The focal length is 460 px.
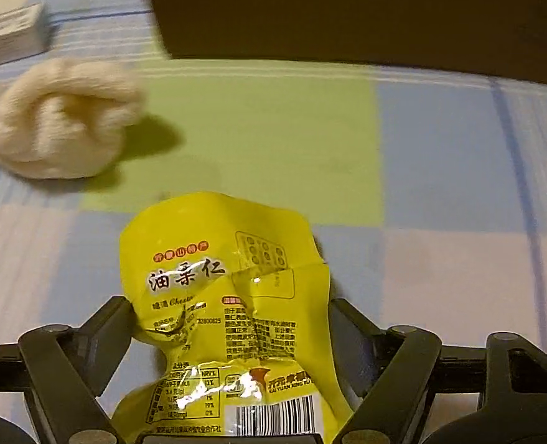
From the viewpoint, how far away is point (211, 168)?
0.230 m

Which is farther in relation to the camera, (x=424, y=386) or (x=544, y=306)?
(x=544, y=306)

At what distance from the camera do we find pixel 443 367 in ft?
0.285

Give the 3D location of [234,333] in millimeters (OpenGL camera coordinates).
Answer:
(-10, -31, -128)

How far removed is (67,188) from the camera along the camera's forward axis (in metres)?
0.229

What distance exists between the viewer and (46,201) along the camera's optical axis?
0.226 metres

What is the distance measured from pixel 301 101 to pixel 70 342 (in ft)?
0.627

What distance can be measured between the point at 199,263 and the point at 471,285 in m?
0.119

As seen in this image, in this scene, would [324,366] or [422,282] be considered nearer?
[324,366]

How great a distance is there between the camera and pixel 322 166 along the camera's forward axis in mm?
227

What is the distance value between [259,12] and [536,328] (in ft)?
0.695

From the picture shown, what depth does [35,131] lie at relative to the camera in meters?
0.198

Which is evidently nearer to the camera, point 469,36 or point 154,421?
point 154,421

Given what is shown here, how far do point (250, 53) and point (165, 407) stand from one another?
215mm

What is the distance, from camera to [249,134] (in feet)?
0.788

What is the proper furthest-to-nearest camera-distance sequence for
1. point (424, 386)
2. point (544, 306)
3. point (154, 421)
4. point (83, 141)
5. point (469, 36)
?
point (469, 36) > point (83, 141) > point (544, 306) > point (154, 421) > point (424, 386)

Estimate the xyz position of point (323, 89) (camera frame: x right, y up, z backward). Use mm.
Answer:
(29, 74, -254)

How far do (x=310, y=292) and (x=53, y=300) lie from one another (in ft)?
0.406

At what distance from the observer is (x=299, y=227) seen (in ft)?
0.552

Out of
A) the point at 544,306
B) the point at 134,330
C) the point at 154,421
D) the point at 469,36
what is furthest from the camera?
the point at 469,36

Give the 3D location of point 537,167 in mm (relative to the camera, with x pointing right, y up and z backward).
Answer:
(141, 27, -218)

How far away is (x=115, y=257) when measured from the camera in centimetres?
20.7
